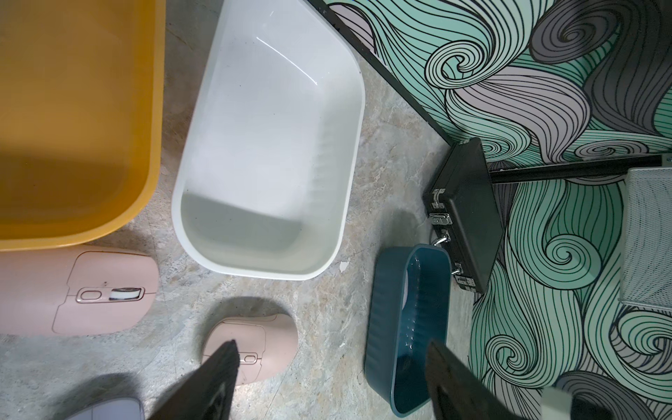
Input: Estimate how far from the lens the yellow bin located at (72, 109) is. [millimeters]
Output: Roughly 171 millimeters
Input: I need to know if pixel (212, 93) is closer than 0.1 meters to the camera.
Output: No
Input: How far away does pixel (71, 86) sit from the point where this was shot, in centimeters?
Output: Roughly 17.0 centimeters
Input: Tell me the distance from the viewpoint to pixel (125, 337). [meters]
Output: Roughly 0.195 meters
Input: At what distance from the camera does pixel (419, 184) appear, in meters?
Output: Roughly 0.484 meters
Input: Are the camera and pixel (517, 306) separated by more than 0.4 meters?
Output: Yes
